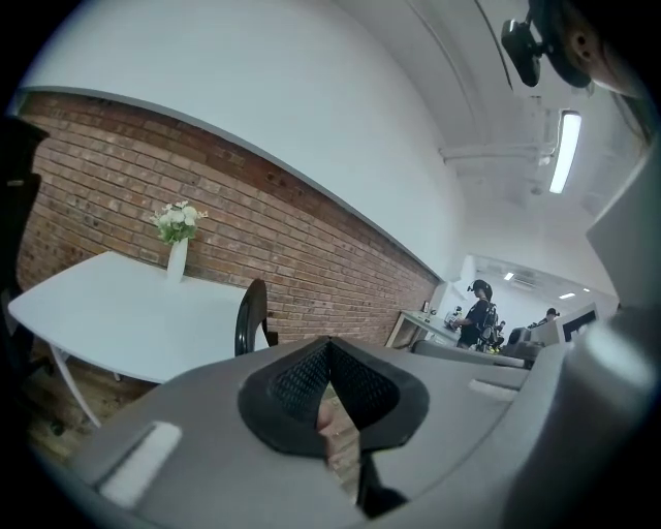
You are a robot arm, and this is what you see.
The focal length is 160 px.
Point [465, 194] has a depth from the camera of 2.31 m.
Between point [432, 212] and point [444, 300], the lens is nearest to point [432, 212].
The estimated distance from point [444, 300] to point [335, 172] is 3.06 m.
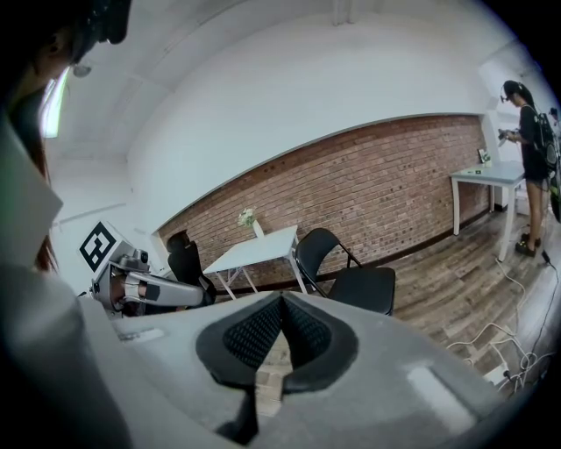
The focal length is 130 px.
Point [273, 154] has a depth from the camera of 1.06 m.
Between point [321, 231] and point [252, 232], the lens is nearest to point [321, 231].
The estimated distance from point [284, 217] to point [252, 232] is 0.41 m.
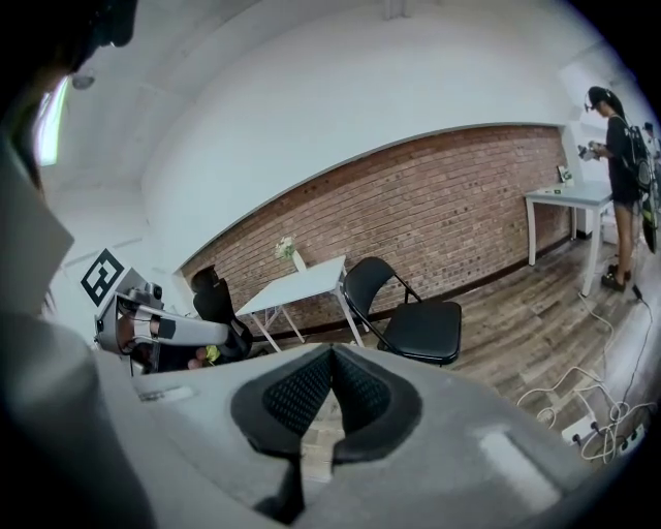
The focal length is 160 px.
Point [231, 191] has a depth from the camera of 1.16 m.
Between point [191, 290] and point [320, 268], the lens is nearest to point [320, 268].
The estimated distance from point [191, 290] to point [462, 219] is 3.41 m.
